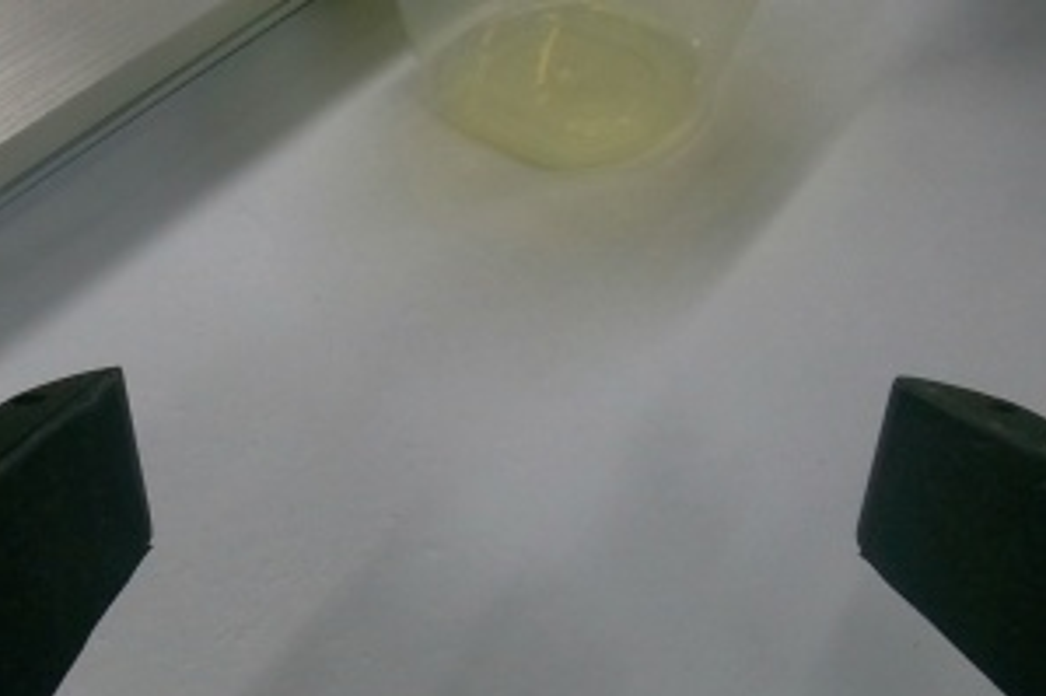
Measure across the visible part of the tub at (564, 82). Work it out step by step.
Physical size ≈ 8.0 cm
Edges: (425, 85), (718, 85)
Apparent size = 718 − 425 = 293 px
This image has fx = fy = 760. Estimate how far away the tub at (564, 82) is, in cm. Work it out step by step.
Depth = focal length × physical size ÷ apparent size = 760 × 8.0 ÷ 293 = 20.8 cm
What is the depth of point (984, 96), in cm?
19.9
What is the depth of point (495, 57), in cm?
21.4
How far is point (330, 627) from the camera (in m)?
0.135
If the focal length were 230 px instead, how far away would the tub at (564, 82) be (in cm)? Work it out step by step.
Depth = focal length × physical size ÷ apparent size = 230 × 8.0 ÷ 293 = 6.3 cm
